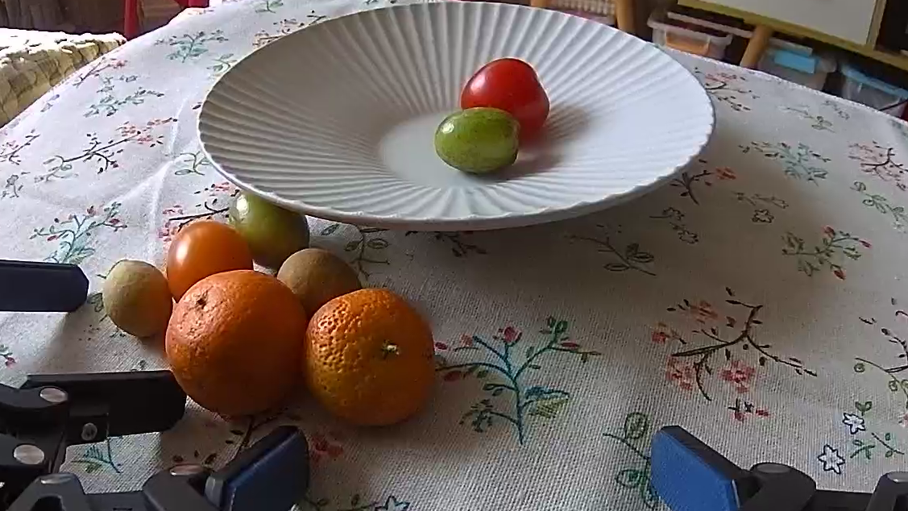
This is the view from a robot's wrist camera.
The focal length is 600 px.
Since the red tomato at pixel [507, 84] won't move, the white ribbed plate at pixel [324, 123] must go to the right in the image to meet it.
Toward the orange at pixel [369, 349], the white ribbed plate at pixel [324, 123] must move in the image in this vertical direction: down.
Looking at the image, the orange at pixel [369, 349] is positioned relative to the red tomato at pixel [507, 84] in this vertical direction: down.
Which way the tan round fruit at pixel [136, 291] moves to reach the red tomato at pixel [507, 84], left or right in the image: right.
The white ribbed plate at pixel [324, 123] is the target; the vertical direction the tan round fruit at pixel [136, 291] needs to travel in the image is up.
If the robot picked up the orange at pixel [369, 349], it would carry it to the red tomato at pixel [507, 84] by moving it to the right in the frame.
